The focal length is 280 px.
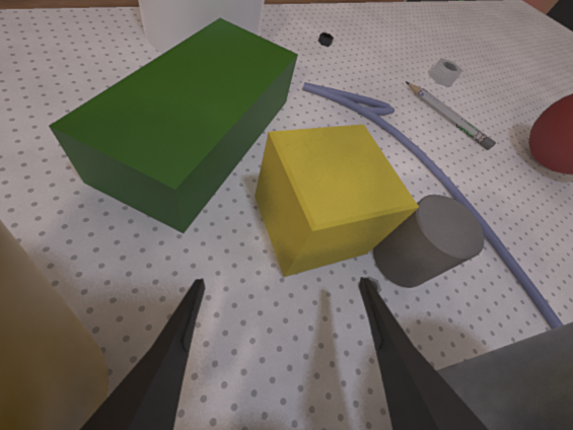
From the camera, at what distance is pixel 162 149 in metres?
0.119

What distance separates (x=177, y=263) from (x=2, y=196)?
0.089 meters

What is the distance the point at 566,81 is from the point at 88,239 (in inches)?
22.15

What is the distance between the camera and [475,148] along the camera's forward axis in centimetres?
24.2

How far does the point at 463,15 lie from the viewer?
0.431m

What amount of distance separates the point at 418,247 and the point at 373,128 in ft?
0.429

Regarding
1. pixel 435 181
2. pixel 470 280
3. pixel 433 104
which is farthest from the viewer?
pixel 433 104

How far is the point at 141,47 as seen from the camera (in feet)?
0.703

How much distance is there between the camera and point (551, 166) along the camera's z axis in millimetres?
234

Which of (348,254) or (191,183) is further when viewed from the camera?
(348,254)

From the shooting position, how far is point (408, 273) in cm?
13.9

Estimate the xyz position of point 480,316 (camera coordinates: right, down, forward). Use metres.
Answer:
(0.107, 0.057, 0.153)

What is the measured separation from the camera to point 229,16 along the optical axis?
19.5 cm

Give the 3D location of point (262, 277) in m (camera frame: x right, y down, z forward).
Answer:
(-0.012, 0.031, 0.137)

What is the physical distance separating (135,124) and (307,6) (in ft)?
0.966

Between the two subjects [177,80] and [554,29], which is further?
[554,29]

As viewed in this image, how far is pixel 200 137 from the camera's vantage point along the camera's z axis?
0.128m
